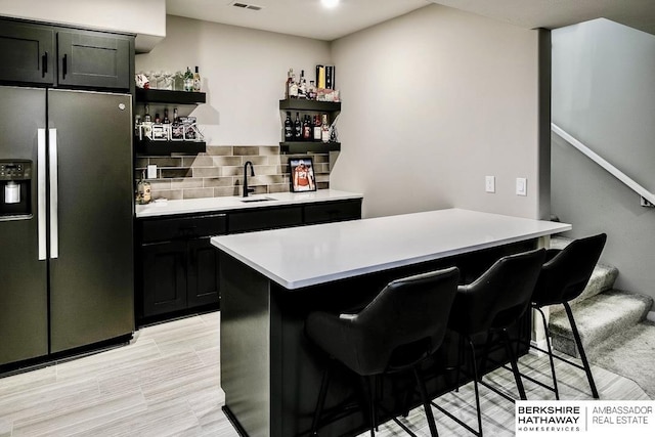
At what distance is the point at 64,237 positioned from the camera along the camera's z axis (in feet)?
9.39

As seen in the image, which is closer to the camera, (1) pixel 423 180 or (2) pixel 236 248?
(2) pixel 236 248

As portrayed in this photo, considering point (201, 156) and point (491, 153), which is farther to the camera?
point (201, 156)

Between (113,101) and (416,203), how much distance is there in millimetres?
2438

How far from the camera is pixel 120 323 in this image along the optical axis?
10.3ft

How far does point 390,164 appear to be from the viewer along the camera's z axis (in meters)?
4.22

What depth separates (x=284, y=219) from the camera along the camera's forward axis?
398 centimetres

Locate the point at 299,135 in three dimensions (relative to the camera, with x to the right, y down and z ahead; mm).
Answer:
(-284, -836, 4672)

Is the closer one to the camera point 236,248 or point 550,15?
point 236,248

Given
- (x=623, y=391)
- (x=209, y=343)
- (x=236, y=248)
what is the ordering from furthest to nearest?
(x=209, y=343) → (x=623, y=391) → (x=236, y=248)

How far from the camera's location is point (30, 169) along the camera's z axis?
8.91 ft

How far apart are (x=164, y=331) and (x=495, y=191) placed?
8.60 feet

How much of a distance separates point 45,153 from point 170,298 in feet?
4.45

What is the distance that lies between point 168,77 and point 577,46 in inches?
136

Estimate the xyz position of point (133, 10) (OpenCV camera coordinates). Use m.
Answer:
(-1.28, -1.38, 3.07)

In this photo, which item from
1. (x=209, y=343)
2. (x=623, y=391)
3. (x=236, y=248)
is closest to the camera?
(x=236, y=248)

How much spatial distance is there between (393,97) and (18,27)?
2774mm

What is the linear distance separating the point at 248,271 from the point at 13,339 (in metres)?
1.74

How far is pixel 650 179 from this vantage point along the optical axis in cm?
351

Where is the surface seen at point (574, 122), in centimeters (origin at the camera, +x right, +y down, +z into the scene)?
(211, -82, 396)

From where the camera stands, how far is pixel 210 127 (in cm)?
420

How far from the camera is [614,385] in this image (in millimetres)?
2609

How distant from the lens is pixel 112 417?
2.34 meters
